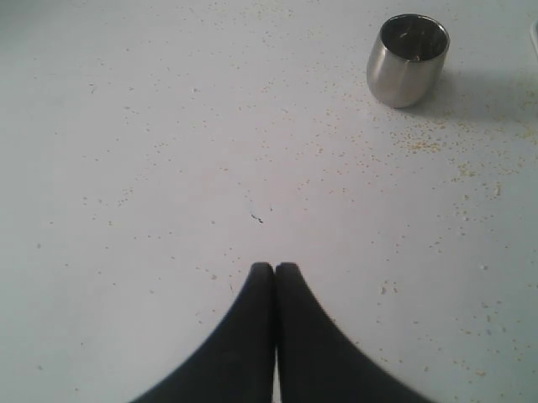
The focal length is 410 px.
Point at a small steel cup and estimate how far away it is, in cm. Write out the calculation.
Pixel: (404, 73)
Opposite edges: (373, 49), (440, 73)
Apparent size = sqrt((440 - 373)^2 + (73 - 49)^2) = 71 px
Physical size ≈ 6.9 cm
Distance from the camera = focal length * physical size / apparent size = 410 * 6.9 / 71 = 39.8 cm
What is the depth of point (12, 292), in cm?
37.3
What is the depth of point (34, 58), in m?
0.518
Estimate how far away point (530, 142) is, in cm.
43.2
